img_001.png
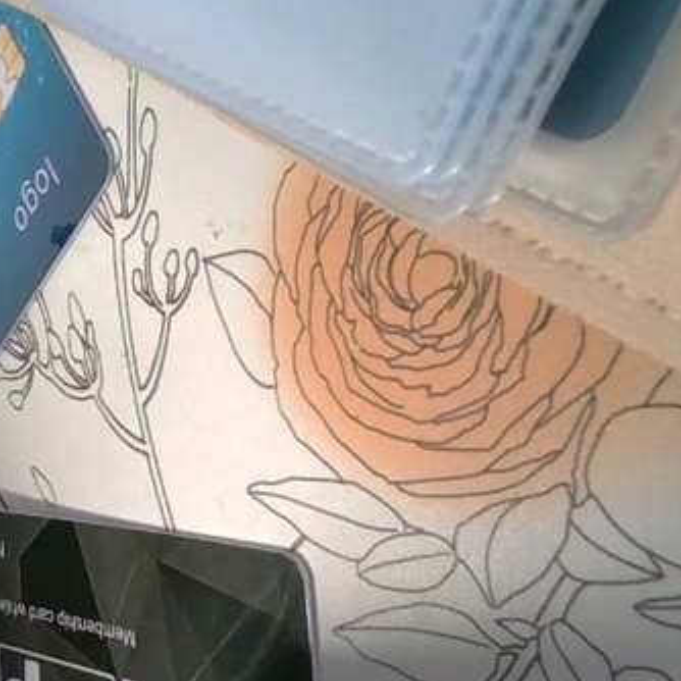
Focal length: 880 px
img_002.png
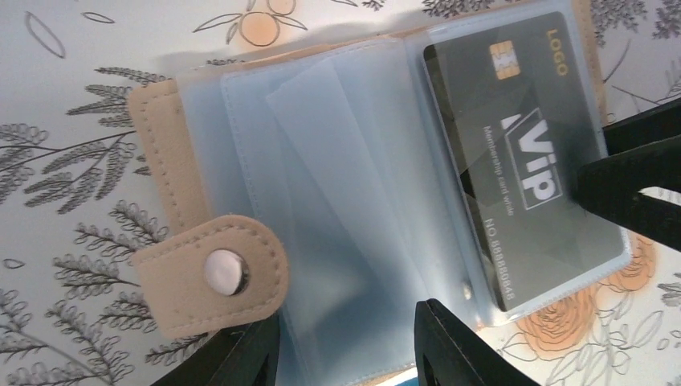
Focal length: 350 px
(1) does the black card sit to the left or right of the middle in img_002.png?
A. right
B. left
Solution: A
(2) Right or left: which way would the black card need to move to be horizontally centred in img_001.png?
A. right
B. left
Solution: A
